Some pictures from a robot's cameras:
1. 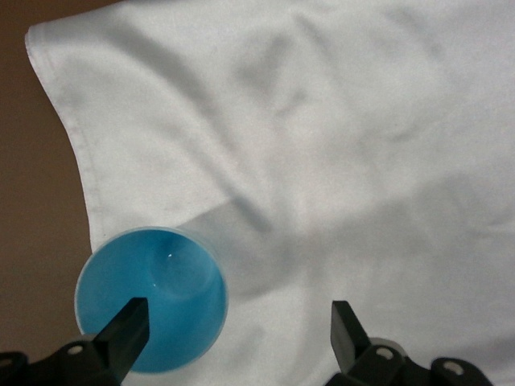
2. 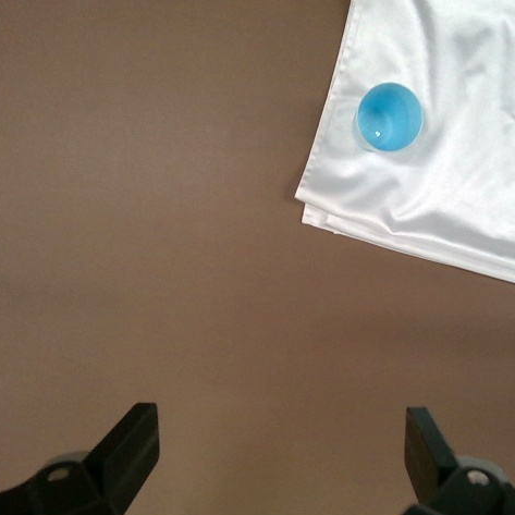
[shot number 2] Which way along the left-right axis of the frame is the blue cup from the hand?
right

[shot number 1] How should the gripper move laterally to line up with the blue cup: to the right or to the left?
left

